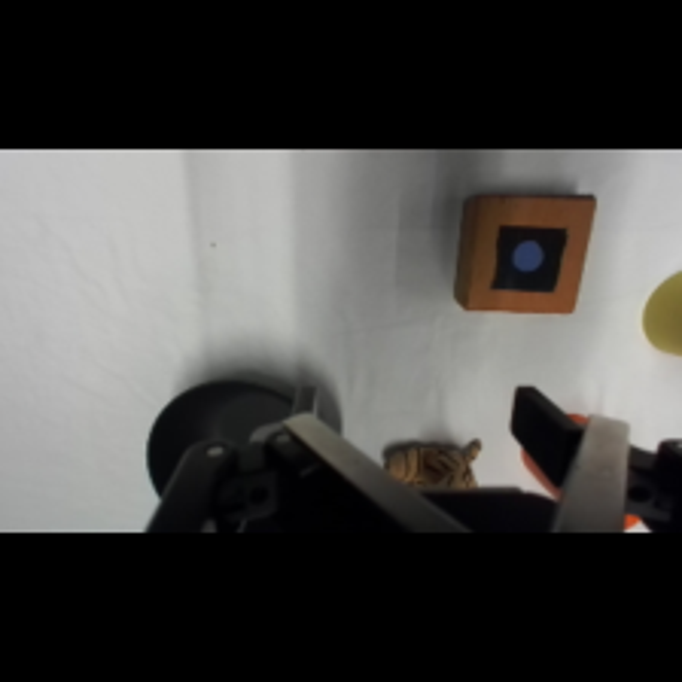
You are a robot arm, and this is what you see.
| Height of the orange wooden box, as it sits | 3.8 centimeters |
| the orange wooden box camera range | 27.6 centimeters |
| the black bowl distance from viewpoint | 37.2 centimeters |
